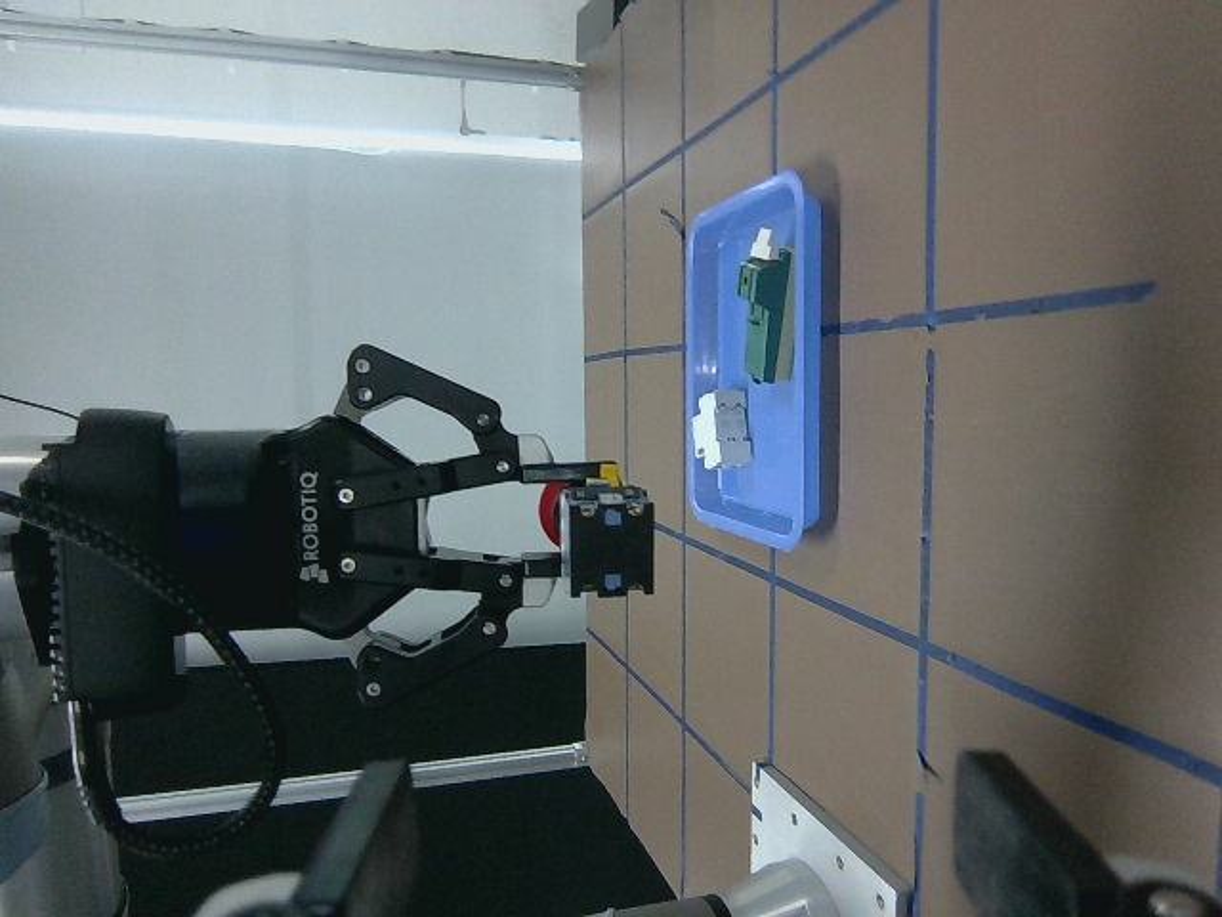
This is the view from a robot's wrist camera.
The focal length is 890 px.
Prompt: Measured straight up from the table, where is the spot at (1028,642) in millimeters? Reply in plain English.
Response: Its height is 0 millimeters.

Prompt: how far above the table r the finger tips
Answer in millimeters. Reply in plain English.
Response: I'd estimate 349 millimeters.

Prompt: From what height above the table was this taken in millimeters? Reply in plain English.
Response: It's 405 millimeters up.

